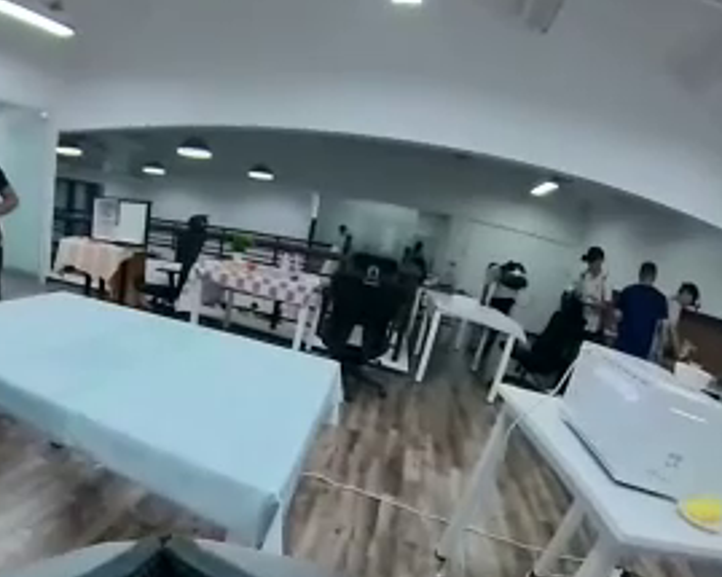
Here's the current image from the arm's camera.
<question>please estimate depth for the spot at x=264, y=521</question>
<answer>1.9 feet</answer>
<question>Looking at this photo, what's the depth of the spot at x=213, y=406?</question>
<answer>2.6 feet</answer>
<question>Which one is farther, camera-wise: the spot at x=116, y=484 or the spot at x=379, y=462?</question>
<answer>the spot at x=379, y=462</answer>
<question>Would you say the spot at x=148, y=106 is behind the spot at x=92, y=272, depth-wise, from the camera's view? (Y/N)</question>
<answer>Y</answer>
